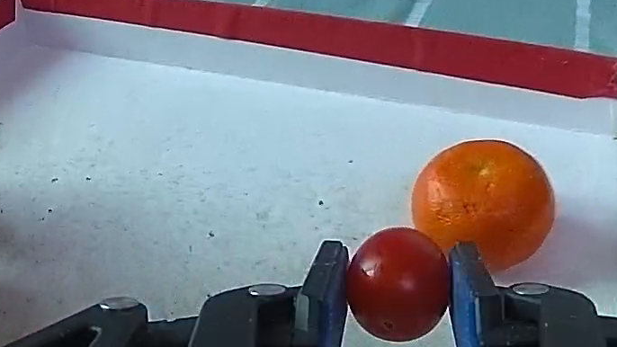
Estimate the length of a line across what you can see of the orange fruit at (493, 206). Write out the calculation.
Physical span ≈ 4.3 cm
Edge pixels: (425, 167), (546, 236)
Span in the image = √((546 − 425)² + (236 − 167)²) = 139 px
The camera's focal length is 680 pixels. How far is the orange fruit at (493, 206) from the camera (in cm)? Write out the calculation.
Distance = focal length × physical span ÷ span in the image = 680 × 4.3 ÷ 139 = 21.0 cm
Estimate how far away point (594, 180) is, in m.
0.247
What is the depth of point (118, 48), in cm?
31.2
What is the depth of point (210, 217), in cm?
22.7
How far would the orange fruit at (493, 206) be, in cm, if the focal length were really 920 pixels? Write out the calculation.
Distance = focal length × physical span ÷ span in the image = 920 × 4.3 ÷ 139 = 28.5 cm
